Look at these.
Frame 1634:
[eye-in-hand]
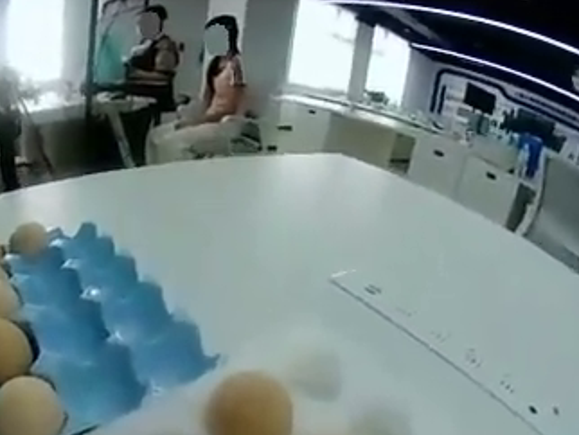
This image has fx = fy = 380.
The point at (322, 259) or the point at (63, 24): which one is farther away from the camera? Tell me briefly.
Farther: the point at (63, 24)
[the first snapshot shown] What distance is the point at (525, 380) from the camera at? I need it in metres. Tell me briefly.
Around 0.285 meters.
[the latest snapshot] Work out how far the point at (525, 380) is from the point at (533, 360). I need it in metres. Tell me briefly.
The distance is about 0.045 meters.
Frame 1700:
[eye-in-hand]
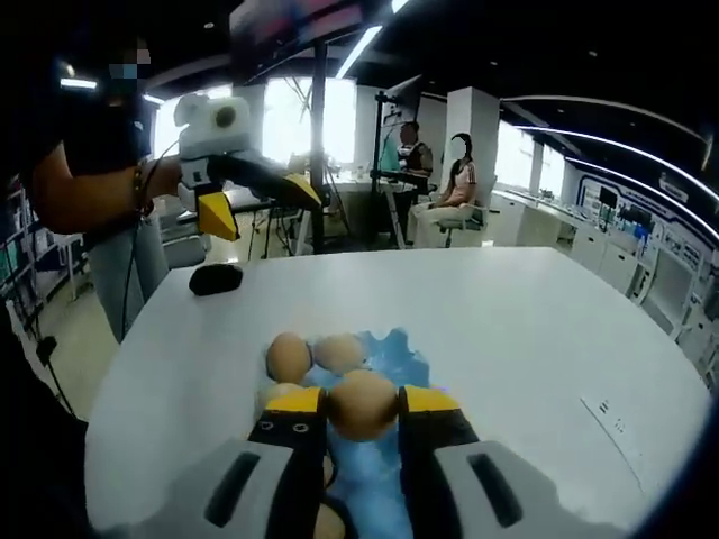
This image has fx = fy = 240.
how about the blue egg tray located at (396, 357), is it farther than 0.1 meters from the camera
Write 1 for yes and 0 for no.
1
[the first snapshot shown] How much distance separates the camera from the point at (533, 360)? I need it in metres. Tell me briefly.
Somewhere near 0.318 meters.
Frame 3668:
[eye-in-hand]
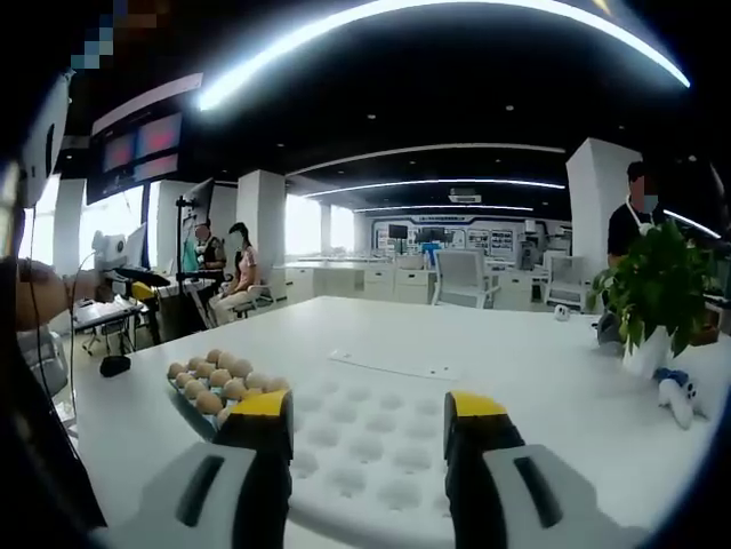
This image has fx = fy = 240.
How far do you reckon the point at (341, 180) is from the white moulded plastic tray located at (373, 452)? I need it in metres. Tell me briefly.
Roughly 5.486 meters in a straight line.
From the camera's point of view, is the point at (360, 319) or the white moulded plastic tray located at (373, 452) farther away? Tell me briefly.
The farther one is the point at (360, 319).
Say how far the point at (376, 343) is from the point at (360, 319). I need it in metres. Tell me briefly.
0.234 meters or so.
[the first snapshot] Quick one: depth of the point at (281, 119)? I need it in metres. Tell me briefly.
Close to 3.596 meters.
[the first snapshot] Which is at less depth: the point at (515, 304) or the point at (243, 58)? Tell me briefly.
The point at (515, 304), I think.
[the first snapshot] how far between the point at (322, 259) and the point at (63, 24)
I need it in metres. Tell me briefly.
Roughly 4.477 meters.
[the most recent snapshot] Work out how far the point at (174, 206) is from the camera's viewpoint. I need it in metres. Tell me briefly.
That's 3.178 meters.
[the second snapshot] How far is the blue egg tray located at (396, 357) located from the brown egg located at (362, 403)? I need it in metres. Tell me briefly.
Just about 0.128 meters.
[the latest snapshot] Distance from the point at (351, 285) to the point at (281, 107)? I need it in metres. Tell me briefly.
About 2.905 meters, straight-line.
